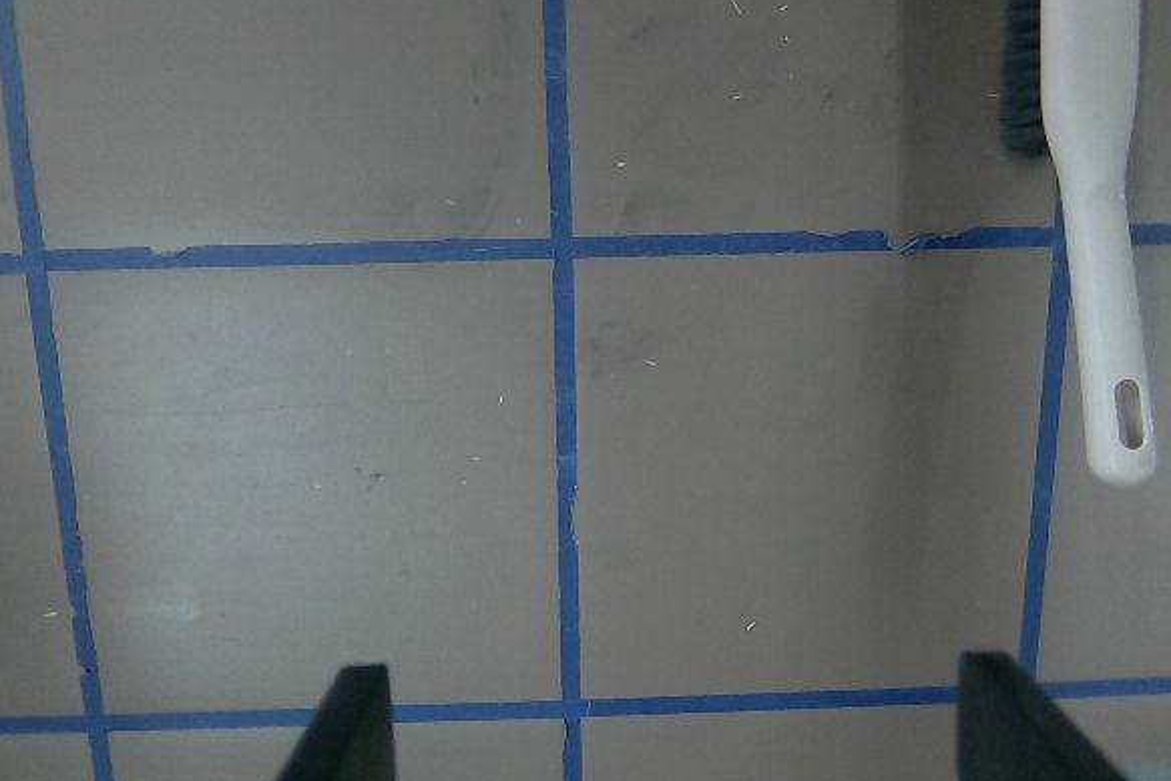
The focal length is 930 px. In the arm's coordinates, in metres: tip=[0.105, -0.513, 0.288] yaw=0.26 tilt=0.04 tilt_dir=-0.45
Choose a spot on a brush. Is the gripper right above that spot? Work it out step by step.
Brush: pixel (1069, 69)
Where the gripper would land: (608, 385)
Error right in the picture ≈ 0.185 m
Error up in the picture ≈ 0.134 m
Picture right, in the arm's axes = (cos(yaw), sin(yaw)) = (cos(0.26), sin(0.26)) = (0.966, 0.257)
Picture up, in the arm's axes = (-sin(yaw), cos(yaw)) = (-0.257, 0.966)
Move = error right * picture right + error up * picture up = 0.185 * (0.966, 0.257) + 0.134 * (-0.257, 0.966) = (0.144, 0.177) m
Target = tip + move = (0.105, -0.513) + (0.144, 0.177) = (0.249, -0.336) m
Length of the move = sqrt(0.144^2 + 0.177^2) = 0.228 m
Lined up (within 0.02 m)? 0.228 >= 0.02, so no
